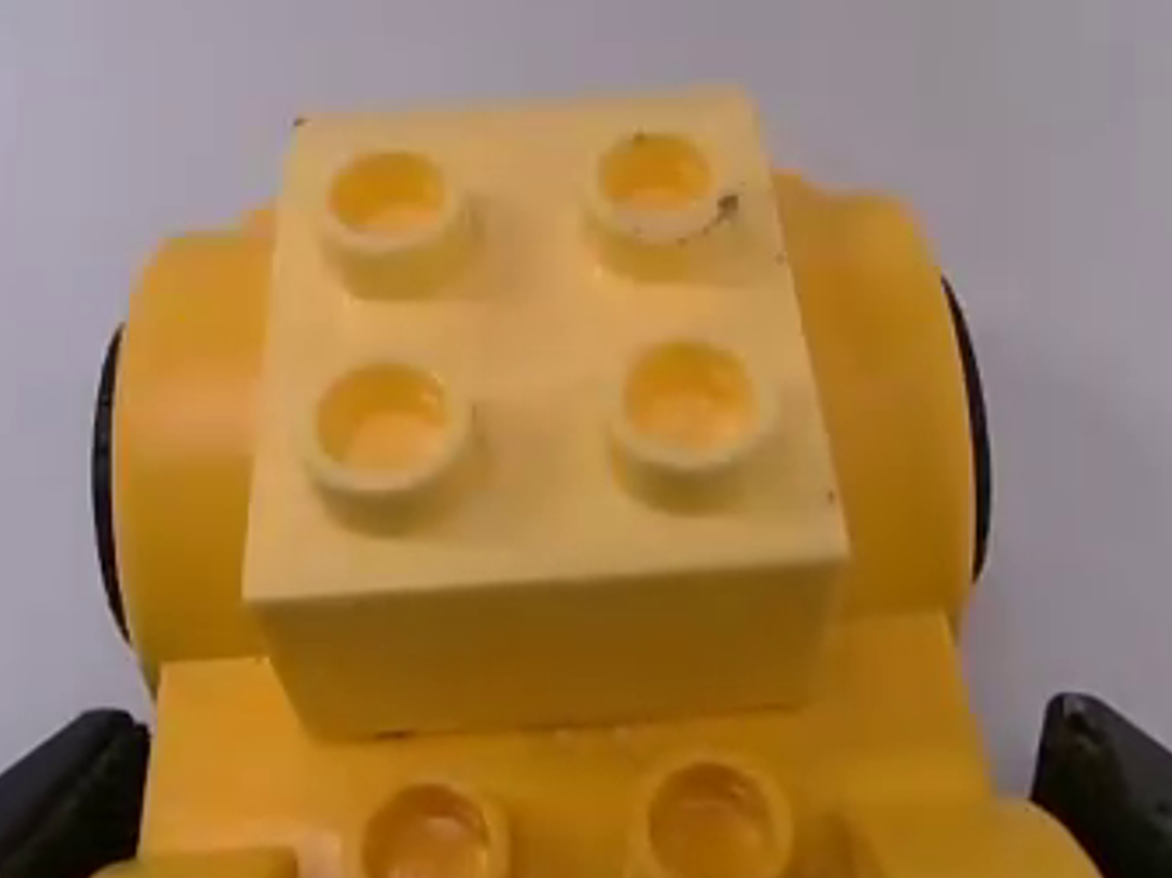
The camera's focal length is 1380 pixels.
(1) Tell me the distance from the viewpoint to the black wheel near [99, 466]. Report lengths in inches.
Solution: around 3.8 inches
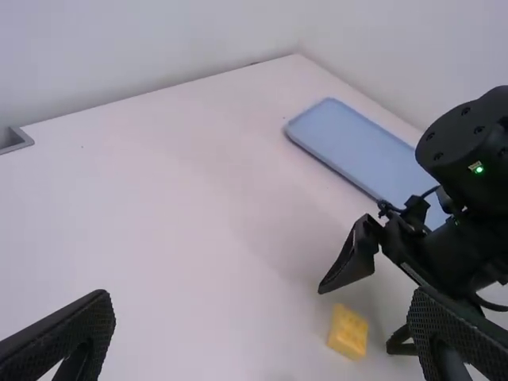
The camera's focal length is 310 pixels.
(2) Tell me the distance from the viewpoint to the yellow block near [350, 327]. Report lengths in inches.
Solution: around 11.9 inches
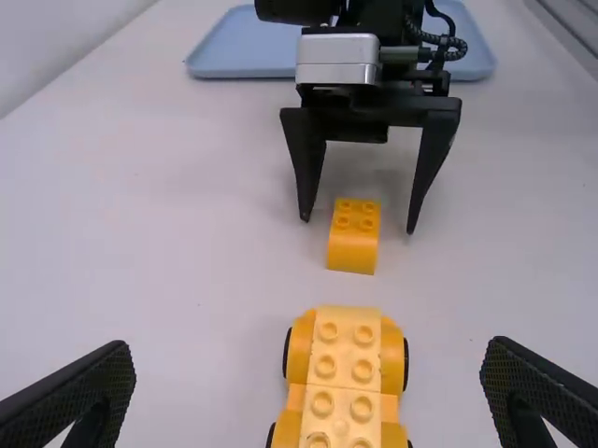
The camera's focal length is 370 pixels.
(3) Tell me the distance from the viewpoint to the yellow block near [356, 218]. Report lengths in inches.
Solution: around 9.7 inches
